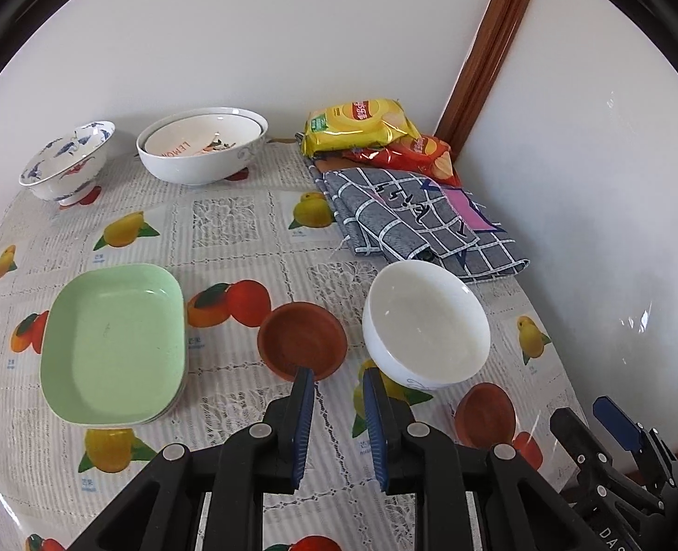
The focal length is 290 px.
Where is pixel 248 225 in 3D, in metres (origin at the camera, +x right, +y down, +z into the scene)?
(-0.107, -0.062, 0.328)

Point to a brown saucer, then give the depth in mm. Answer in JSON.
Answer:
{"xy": [303, 341], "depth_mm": 235}

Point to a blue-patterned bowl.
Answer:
(68,159)

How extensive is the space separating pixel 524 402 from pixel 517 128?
51.6cm

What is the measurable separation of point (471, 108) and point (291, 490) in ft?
2.352

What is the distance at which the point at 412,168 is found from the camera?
44.8 centimetres

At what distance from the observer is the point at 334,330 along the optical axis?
0.234 metres

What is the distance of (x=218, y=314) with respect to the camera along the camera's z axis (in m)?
0.247

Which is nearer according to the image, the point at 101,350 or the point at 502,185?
the point at 101,350

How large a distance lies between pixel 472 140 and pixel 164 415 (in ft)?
2.420

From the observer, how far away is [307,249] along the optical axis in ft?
1.061

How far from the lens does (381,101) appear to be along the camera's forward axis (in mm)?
415

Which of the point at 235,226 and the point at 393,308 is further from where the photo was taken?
the point at 235,226

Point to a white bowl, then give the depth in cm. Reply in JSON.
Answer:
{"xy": [426, 325], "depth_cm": 28.5}

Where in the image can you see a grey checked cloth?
[417, 222]

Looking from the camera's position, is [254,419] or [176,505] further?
[254,419]

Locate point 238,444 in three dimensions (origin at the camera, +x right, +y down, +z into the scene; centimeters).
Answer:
(-2.8, 4.6, 6.5)

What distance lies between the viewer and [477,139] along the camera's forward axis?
555mm

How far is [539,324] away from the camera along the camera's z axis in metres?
0.349

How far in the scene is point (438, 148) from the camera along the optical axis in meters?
0.448

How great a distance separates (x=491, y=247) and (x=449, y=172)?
15.2 cm
